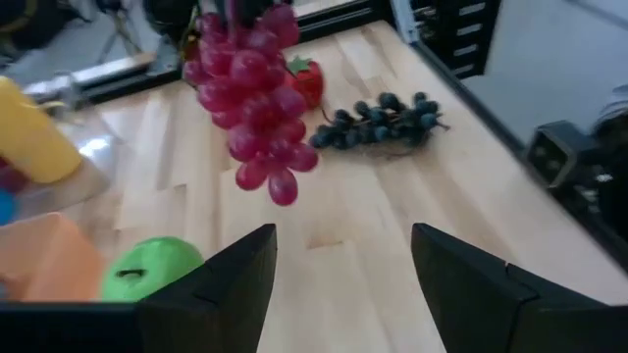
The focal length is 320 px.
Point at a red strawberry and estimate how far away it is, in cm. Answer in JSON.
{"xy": [306, 82], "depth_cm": 41.2}
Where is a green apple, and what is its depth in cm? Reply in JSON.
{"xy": [162, 259], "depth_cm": 24.9}
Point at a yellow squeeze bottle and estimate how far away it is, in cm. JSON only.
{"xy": [37, 150], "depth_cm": 41.2}
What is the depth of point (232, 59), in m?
0.159
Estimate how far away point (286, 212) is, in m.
0.340
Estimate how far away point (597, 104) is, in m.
1.532
